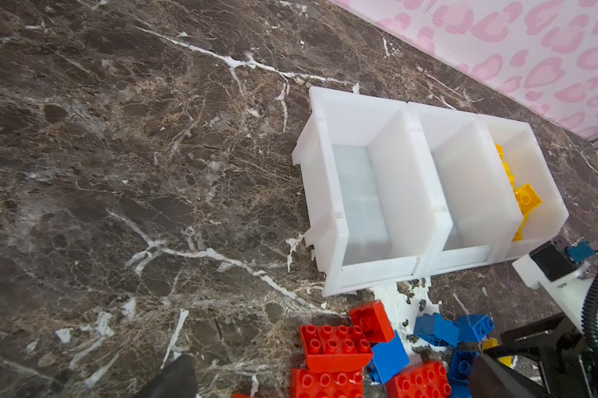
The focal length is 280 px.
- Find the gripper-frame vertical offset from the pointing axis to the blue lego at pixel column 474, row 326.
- 15.9 centimetres down
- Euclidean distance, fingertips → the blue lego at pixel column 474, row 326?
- 27.3 centimetres
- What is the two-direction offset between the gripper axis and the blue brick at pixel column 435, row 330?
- 10.7 centimetres to the right, 15.0 centimetres down
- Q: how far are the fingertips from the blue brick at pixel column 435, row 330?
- 23.5 centimetres
